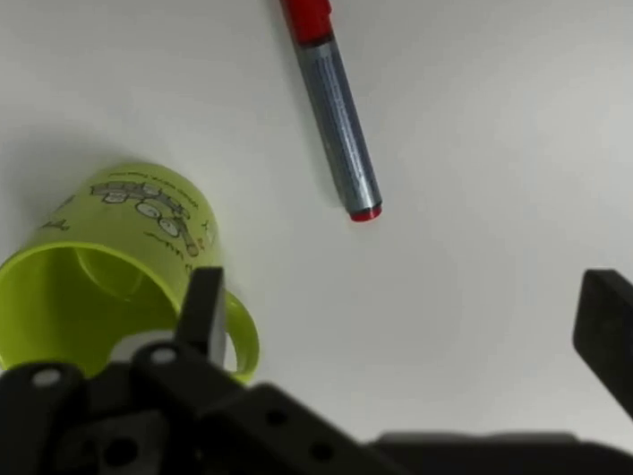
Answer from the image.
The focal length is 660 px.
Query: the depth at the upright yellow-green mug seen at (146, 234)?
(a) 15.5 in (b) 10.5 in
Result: (b)
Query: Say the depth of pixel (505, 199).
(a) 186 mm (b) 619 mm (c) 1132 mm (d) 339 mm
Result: (d)
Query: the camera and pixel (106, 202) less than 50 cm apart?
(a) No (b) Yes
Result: (b)
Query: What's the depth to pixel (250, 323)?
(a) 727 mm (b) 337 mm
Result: (b)
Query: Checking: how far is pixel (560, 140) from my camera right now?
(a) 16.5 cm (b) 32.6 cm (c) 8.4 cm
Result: (b)
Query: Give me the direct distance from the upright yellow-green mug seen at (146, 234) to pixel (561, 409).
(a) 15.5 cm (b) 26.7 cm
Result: (b)
